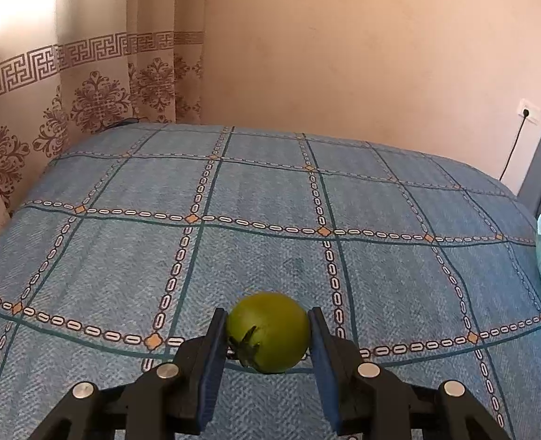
Of point (82, 67) and the blue checked bed cover @ (271, 214), the one with the larger depth is point (82, 67).
Of the green tomato @ (269, 331) and point (143, 380), the one with the larger depth is the green tomato @ (269, 331).
Of point (292, 273) and point (384, 241), the one with the larger depth is point (384, 241).
Of point (485, 290) and point (436, 64), the one with the larger depth is point (436, 64).
From the viewpoint of this photo, point (313, 377) is 16.0cm away.
Between the green tomato @ (269, 331) and the blue checked bed cover @ (271, 214), the distance is 19.3cm.
